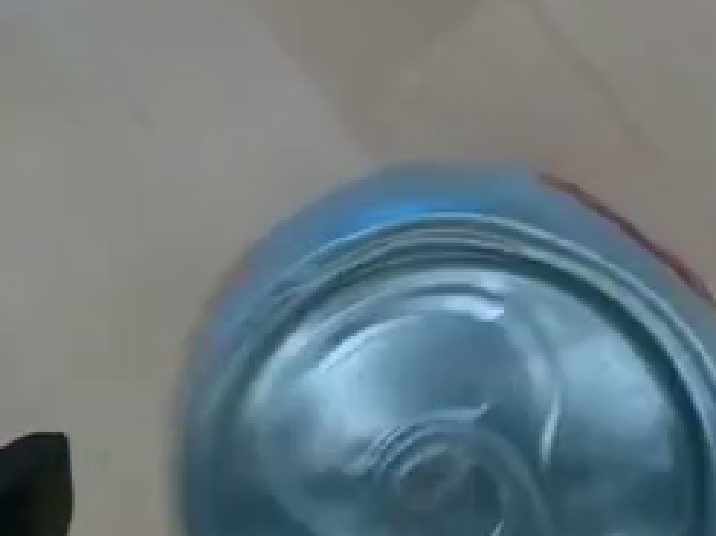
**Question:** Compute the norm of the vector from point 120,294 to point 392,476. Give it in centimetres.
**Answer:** 13.9

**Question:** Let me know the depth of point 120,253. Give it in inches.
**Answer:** 8.6

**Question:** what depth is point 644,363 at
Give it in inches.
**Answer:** 3.7

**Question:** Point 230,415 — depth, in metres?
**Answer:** 0.096

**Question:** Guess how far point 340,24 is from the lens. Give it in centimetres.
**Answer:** 21.1

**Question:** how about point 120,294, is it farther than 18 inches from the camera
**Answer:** no

